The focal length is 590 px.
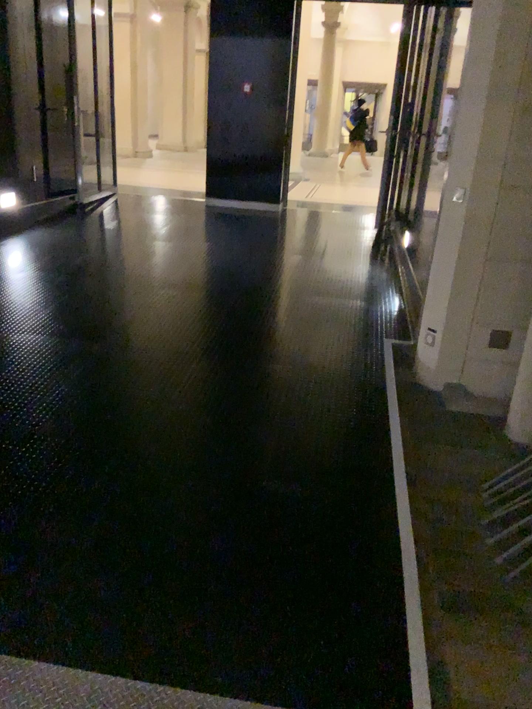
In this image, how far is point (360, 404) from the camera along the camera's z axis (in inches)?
127

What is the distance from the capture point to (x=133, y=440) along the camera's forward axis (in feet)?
9.07

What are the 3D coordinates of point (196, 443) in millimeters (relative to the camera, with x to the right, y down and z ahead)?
(-321, 455, 2779)

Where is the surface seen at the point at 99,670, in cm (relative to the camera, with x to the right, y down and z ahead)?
(-48, 94, 171)

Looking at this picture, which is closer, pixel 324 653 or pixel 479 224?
pixel 324 653

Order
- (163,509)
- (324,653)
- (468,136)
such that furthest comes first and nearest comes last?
(468,136) → (163,509) → (324,653)

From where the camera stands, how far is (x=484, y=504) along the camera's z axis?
258cm

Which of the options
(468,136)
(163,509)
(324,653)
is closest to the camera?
(324,653)

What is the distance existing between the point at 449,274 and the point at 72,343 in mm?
2355

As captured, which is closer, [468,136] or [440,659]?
[440,659]

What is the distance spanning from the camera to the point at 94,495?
7.83ft

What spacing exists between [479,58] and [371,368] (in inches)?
72.5

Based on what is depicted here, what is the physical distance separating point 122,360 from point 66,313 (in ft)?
3.06

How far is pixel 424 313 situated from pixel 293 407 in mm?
1157

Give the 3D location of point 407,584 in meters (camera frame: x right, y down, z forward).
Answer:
(0.49, 0.83, 2.05)

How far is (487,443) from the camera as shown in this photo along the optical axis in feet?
10.3

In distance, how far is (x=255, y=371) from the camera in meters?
3.50

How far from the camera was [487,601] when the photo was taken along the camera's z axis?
6.74 feet

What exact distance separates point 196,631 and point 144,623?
0.55ft

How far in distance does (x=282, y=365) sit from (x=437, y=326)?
98 centimetres

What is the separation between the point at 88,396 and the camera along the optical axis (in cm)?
312

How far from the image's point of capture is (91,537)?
7.13 feet
